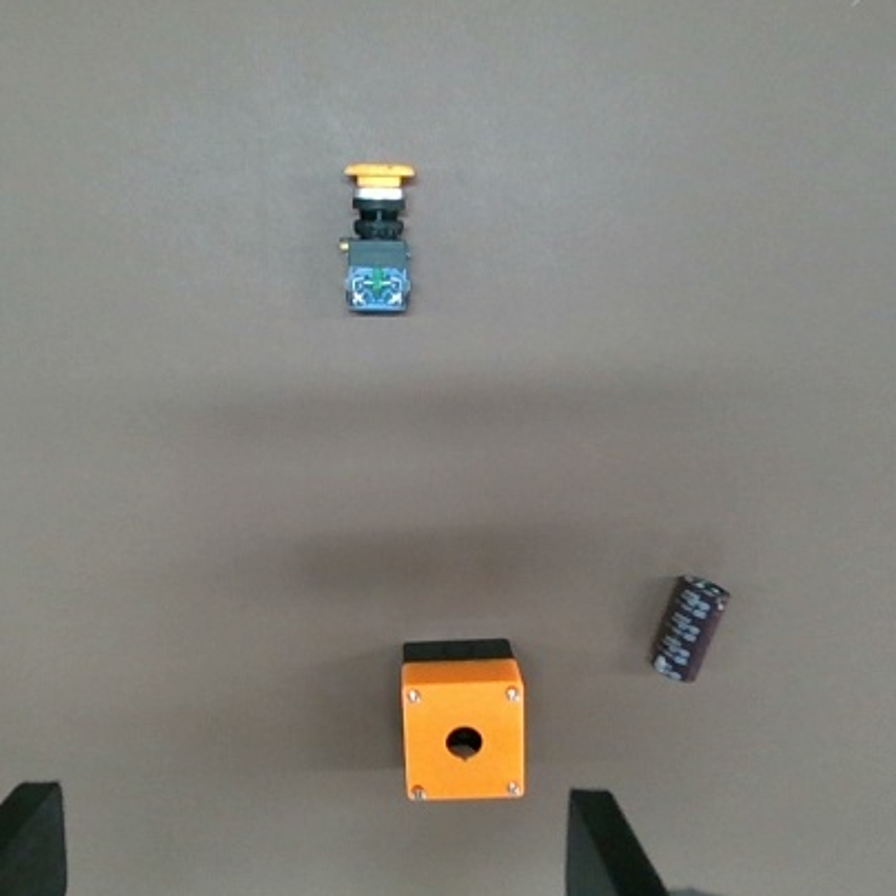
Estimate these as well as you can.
Input: From the wrist camera's view, if the gripper slides right, is it moving toward or away from the dark capacitor?
Output: Toward
Input: Which edge of the image, right or left, is the gripper closer to than the dark capacitor is?
Output: Left
